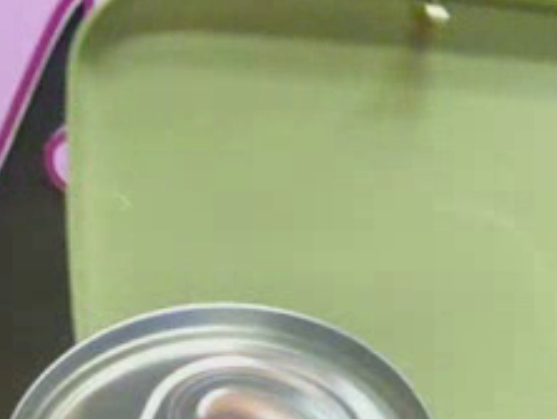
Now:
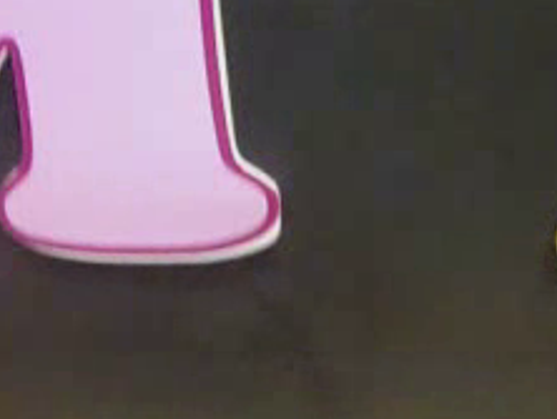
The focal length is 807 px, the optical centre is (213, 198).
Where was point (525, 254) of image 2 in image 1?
hidden
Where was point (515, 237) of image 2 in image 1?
hidden
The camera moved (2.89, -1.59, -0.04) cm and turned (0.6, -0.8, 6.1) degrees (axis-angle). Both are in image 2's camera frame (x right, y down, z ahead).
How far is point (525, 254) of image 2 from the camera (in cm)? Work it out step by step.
Same point in image 1: hidden, so can't triangulate
Depth by eye ~ 41.0 cm
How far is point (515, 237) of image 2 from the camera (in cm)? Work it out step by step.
Same point in image 1: hidden, so can't triangulate
Depth by eye ~ 40.5 cm
